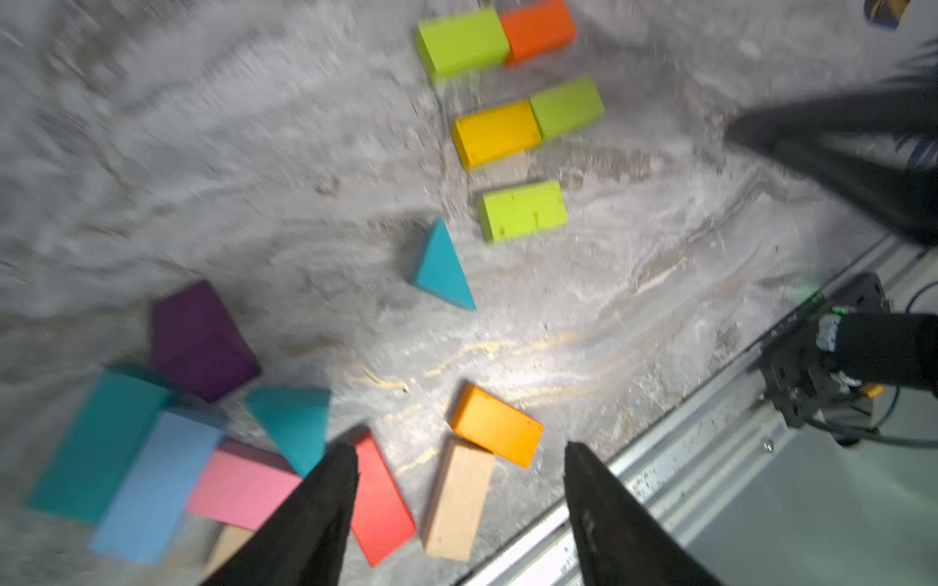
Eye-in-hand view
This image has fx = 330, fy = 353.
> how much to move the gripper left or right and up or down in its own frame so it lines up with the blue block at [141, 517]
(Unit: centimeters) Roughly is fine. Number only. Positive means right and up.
[-15, -8]
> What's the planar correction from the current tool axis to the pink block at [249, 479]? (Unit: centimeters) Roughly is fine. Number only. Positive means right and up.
[-11, -8]
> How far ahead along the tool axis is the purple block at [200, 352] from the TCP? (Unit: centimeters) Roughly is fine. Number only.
7
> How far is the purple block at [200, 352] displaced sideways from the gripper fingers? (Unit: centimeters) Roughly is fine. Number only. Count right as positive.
-13
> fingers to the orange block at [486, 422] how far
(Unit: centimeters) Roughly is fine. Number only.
12
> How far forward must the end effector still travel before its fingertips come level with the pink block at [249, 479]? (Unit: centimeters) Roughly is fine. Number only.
4
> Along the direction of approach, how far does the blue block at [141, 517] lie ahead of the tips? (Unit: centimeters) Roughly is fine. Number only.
3
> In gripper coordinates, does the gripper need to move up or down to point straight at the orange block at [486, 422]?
down
